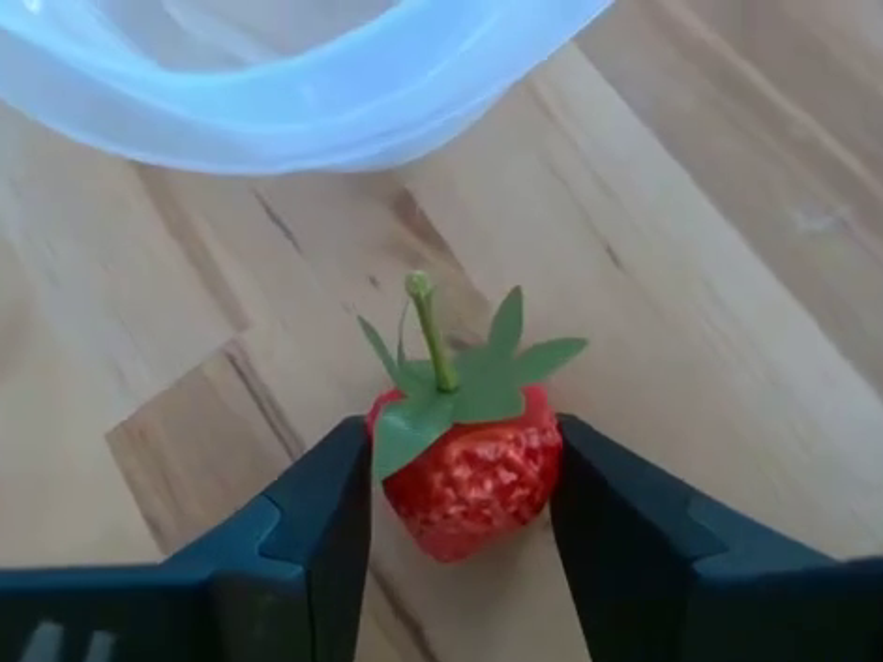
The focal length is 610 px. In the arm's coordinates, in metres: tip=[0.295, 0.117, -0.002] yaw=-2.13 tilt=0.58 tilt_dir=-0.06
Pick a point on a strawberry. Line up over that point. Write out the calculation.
Strawberry: at (467, 456)
Going straight down, the gripper lands at: (470, 443)
Error right in the picture ≈ 0.003 m
Error up in the picture ≈ -0.001 m
Picture right, in the arm's axes = (cos(yaw), sin(yaw)) = (cos(-2.13), sin(-2.13)) = (-0.531, -0.848)
Picture up, in the arm's axes = (-sin(yaw), cos(yaw)) = (0.848, -0.531)
Move = error right · picture right + error up · picture up = 0.003 · (-0.531, -0.848) + (-0.001) · (0.848, -0.531) = (-0.002, -0.002) m
New position = tip + move = (0.295, 0.117) + (-0.002, -0.002) = (0.293, 0.115) m
Length of the move = √((-0.002)² + (-0.002)²) = 0.003 m
Lined up to begin with (within 0.02 m)? 0.003 < 0.02, so yes
